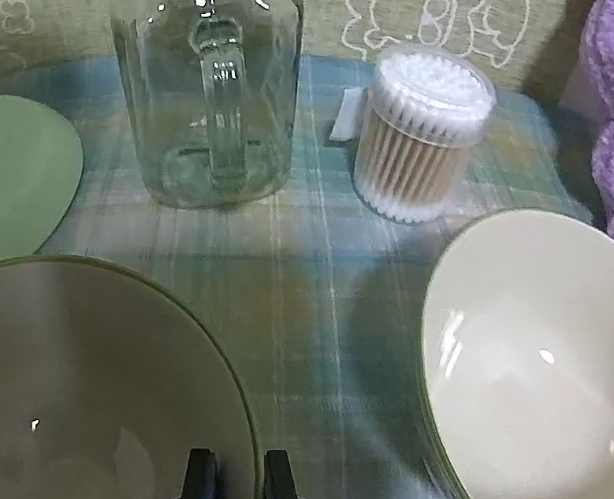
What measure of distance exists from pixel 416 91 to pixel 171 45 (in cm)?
10.2

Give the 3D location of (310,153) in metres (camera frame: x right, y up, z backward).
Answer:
(0.003, 0.054, -0.271)

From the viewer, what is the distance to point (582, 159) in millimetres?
310

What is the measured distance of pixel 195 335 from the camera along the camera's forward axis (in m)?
0.12

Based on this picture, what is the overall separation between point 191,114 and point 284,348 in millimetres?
102

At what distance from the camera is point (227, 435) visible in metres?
0.11

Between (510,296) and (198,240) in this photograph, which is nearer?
(510,296)

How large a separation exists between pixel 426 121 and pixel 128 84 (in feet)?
0.41

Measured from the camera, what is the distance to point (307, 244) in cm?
23.1

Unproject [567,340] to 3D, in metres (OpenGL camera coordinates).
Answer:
(0.105, -0.031, -0.172)

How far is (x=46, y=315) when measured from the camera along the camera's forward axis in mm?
130

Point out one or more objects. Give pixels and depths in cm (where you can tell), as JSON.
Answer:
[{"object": "glass jar", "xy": [207, 63]}, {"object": "bench", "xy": [318, 307], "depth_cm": 21.1}]

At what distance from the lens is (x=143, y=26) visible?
15.5 centimetres

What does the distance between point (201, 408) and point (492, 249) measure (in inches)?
4.23

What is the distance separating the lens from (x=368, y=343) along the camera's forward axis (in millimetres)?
203

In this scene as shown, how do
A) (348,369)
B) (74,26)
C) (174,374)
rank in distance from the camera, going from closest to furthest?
(174,374) → (348,369) → (74,26)

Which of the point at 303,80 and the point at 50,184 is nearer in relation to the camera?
the point at 50,184

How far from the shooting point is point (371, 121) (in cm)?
22.3
